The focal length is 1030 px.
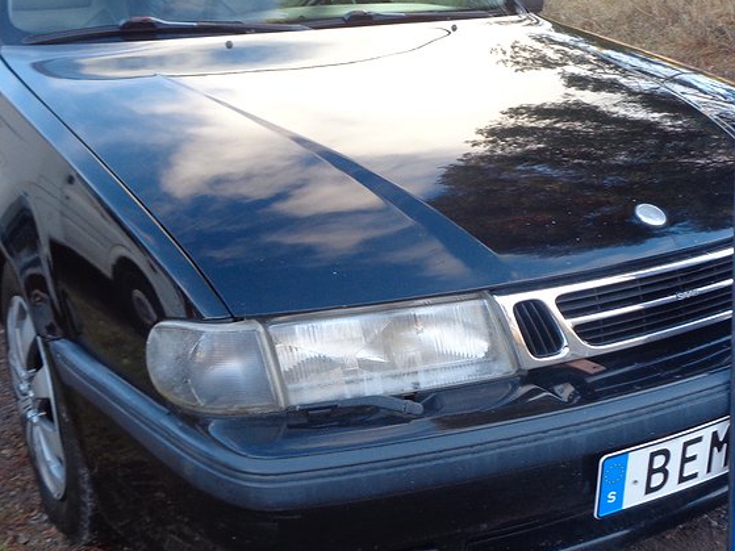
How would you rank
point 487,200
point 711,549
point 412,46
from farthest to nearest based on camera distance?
point 412,46 > point 711,549 > point 487,200

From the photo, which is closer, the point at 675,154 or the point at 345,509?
the point at 345,509

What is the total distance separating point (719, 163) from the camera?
2.23m

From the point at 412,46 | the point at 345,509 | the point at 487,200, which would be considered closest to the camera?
the point at 345,509

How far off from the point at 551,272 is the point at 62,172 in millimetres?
1038

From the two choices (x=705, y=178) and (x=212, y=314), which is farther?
(x=705, y=178)

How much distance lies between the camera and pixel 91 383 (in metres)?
2.02

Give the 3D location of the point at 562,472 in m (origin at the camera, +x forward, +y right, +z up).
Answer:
(1.77, 0.34, -0.34)

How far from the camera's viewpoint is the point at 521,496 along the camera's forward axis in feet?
5.80

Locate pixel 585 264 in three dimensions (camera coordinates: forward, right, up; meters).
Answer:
(1.87, 0.40, 0.02)

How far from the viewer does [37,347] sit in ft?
8.25

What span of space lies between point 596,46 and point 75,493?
6.46 feet

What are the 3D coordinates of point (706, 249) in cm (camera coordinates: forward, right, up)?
(199, 67, 5)

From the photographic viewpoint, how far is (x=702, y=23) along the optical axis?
981cm

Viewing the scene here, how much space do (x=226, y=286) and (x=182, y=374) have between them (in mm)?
171

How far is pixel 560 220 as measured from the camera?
195 cm

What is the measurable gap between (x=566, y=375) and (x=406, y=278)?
34 cm

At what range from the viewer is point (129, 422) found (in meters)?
1.89

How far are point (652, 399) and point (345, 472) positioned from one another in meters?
0.59

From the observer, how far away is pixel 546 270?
1842 millimetres

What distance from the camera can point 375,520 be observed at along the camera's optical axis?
1710mm

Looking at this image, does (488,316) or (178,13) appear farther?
(178,13)

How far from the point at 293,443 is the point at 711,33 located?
8.95 metres
